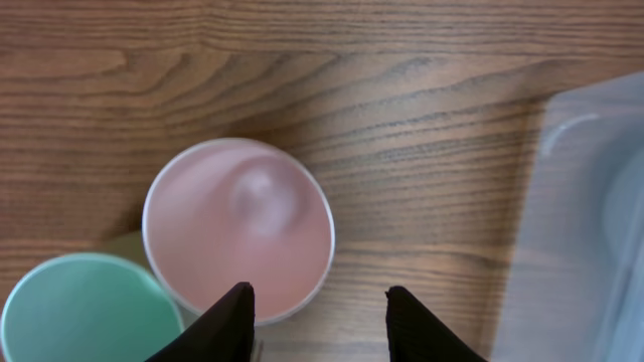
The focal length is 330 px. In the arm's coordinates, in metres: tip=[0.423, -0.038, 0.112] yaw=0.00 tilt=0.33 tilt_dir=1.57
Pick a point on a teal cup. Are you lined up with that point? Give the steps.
Teal cup: pixel (91, 311)
Spot straight below the gripper: (322, 210)
Gap right in the image: about -0.118 m
Gap up in the image: about -0.042 m
Image right, in the arm's axes = (cos(yaw), sin(yaw)) = (cos(0.00), sin(0.00)) = (1.000, 0.000)
Image up, in the arm's axes = (-sin(yaw), cos(yaw)) = (0.000, 1.000)
Move = gap right * image right + gap up * image up = -0.118 * (1.000, 0.000) + (-0.042) * (0.000, 1.000) = (-0.118, -0.042) m
Target = tip + move = (0.423, -0.038) + (-0.118, -0.042) = (0.305, -0.080) m
Distance to move = sqrt((-0.118)^2 + (-0.042)^2) = 0.125 m
Lined up (within 0.02 m)? 0.125 >= 0.02, so no
